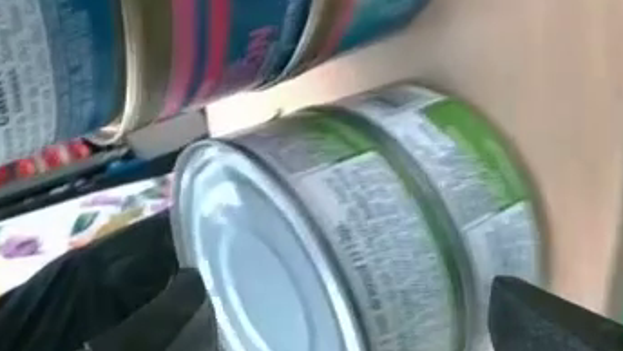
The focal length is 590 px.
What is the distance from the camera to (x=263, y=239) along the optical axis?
13.4 cm

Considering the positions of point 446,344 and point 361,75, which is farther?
point 361,75

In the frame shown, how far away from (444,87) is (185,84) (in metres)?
0.07

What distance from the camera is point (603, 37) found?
0.11 metres

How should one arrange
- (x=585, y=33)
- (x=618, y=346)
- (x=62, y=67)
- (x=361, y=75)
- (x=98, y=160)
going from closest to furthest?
(x=618, y=346) < (x=62, y=67) < (x=585, y=33) < (x=361, y=75) < (x=98, y=160)

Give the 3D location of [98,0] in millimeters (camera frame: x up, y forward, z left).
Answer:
(28, 93, 34)

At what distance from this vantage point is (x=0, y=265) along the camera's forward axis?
211.4 cm

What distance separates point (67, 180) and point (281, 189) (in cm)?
352.3

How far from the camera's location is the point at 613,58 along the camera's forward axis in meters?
0.11

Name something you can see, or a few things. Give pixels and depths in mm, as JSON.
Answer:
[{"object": "single tin", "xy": [348, 286], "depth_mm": 119}]

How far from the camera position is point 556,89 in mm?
127

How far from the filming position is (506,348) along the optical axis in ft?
0.33

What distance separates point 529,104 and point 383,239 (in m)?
0.05

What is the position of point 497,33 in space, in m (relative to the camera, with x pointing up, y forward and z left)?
(0.032, 0.135, -0.042)

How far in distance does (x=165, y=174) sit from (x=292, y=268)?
253.8cm

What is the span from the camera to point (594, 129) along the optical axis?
0.12 meters

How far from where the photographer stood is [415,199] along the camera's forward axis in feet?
0.43

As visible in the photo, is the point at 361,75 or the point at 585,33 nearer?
the point at 585,33
